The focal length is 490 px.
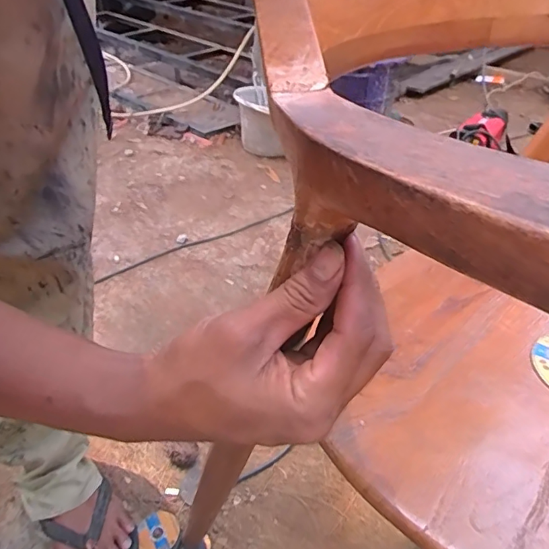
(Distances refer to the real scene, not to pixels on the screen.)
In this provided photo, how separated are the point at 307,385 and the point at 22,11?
0.40 metres

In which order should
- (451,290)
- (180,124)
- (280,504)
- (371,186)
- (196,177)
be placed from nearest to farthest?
(371,186), (451,290), (280,504), (196,177), (180,124)

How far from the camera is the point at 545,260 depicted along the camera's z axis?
0.12 metres

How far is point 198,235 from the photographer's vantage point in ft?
4.78

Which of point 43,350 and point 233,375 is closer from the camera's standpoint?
point 233,375

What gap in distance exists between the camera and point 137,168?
1863 millimetres

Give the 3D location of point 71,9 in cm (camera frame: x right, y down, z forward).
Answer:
(-17.3, -22.5, 42.9)

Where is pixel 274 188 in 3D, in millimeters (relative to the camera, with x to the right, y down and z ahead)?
(-2, -293, 1702)

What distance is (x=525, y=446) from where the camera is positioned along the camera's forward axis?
13.57 inches

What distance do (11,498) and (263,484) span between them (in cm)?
40.4

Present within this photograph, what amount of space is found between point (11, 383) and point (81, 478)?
0.53 meters

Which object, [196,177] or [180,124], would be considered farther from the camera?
[180,124]

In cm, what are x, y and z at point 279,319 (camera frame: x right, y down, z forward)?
(0.2, 2.2, 22.9)

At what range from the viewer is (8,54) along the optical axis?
1.398ft

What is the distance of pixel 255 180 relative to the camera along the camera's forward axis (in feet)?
5.80

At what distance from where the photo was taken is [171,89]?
2.57 m

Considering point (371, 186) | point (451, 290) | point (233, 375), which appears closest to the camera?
point (371, 186)

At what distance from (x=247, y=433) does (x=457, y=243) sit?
13.5 centimetres

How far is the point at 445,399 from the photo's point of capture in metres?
0.38

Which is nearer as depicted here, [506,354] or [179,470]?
[506,354]

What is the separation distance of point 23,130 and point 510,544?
51.1 centimetres

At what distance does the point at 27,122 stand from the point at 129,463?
588 millimetres

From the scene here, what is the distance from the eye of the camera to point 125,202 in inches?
64.07
